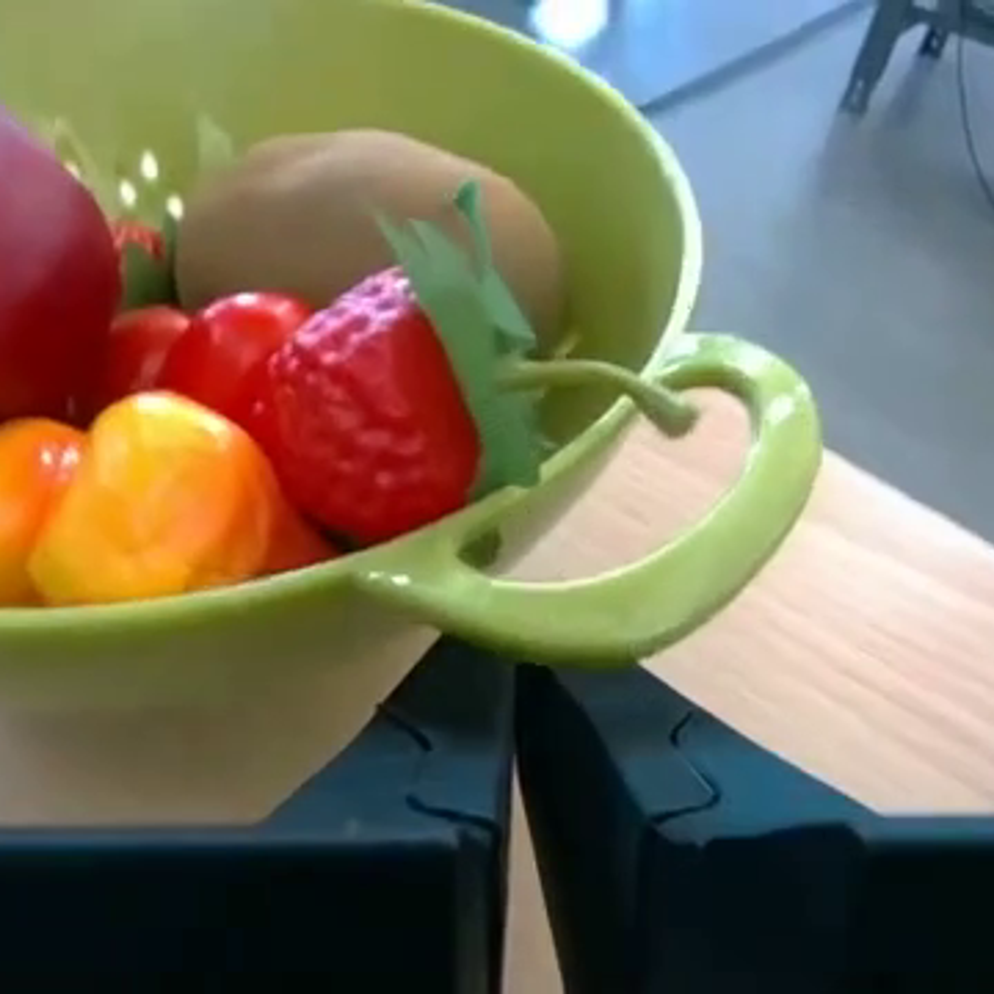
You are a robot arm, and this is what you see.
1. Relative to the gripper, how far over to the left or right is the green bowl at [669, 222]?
0.9 inches right
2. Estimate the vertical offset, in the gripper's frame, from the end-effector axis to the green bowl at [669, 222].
1.8 inches up
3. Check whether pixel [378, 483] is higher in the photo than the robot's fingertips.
yes
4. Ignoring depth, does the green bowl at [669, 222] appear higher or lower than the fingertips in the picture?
higher
